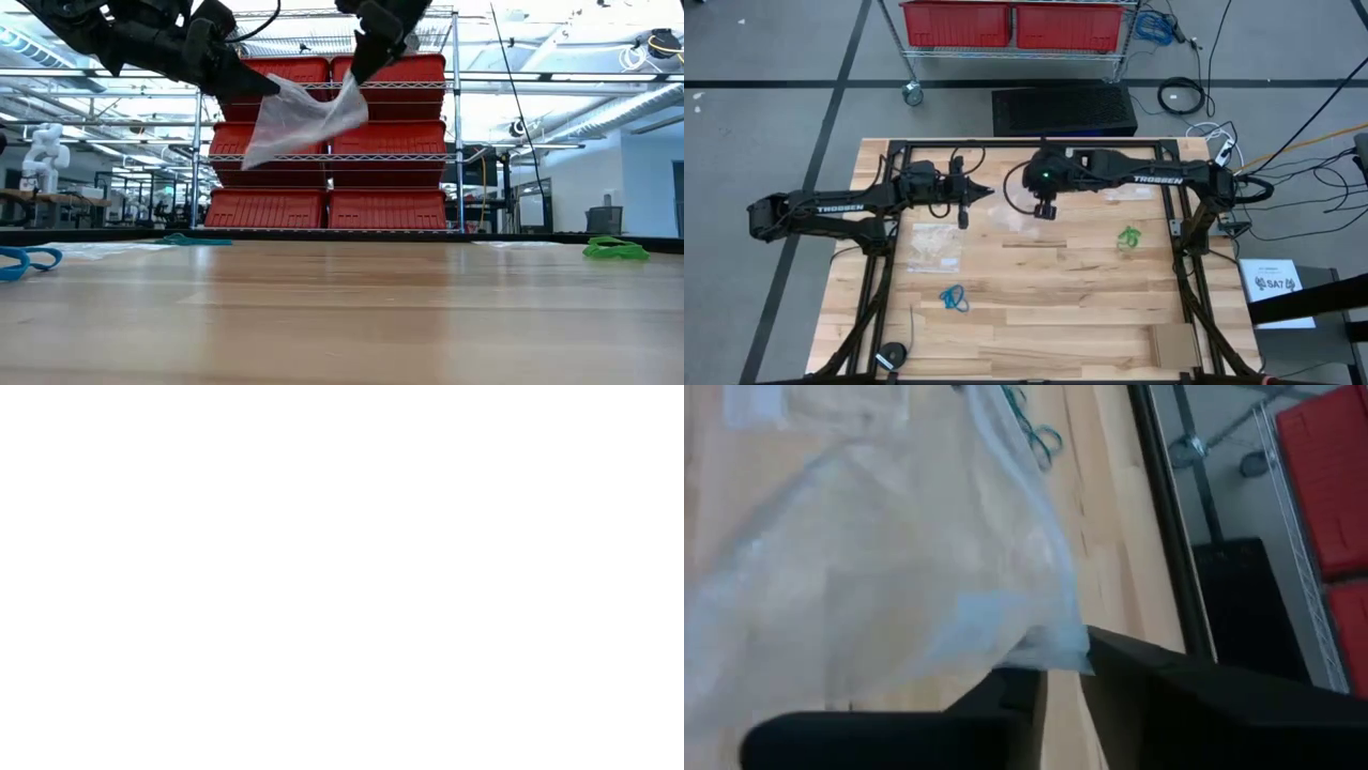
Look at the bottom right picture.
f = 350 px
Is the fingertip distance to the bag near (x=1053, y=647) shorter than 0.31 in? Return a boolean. false
